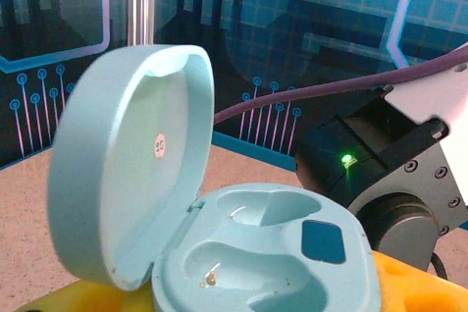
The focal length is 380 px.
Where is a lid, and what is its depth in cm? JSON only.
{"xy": [131, 142], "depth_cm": 7.2}
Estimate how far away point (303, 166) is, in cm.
21.7
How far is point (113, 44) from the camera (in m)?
0.77
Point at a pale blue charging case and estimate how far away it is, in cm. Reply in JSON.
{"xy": [260, 270], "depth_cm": 6.8}
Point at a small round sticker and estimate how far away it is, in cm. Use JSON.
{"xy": [160, 142], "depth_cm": 8.6}
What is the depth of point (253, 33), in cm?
72.3
